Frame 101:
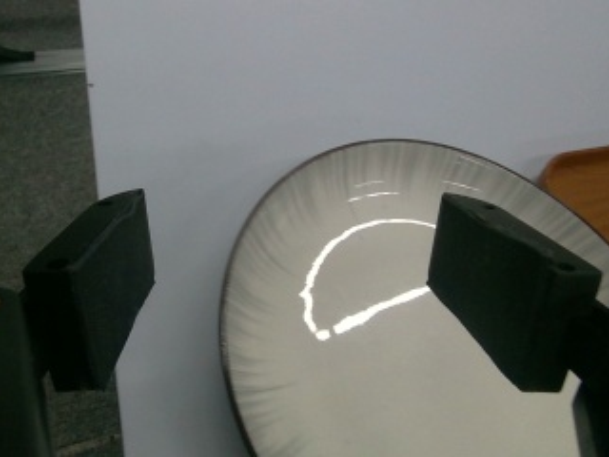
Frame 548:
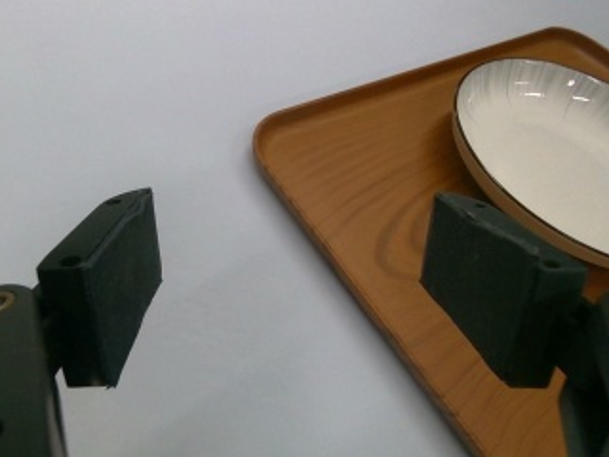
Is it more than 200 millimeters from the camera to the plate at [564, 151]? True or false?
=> true
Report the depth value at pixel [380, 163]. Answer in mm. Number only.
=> 276
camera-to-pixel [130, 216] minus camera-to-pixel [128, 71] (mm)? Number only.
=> -186
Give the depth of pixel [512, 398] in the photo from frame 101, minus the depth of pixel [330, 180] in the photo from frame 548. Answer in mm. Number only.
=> -78
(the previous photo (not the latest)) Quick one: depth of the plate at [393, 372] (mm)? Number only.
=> 173
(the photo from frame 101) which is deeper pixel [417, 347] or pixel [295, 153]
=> pixel [295, 153]
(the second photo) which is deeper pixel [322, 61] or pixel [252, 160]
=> pixel [322, 61]
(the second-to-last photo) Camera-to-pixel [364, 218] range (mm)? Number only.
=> 205
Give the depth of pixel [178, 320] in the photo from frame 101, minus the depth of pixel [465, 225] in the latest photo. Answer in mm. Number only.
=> 71
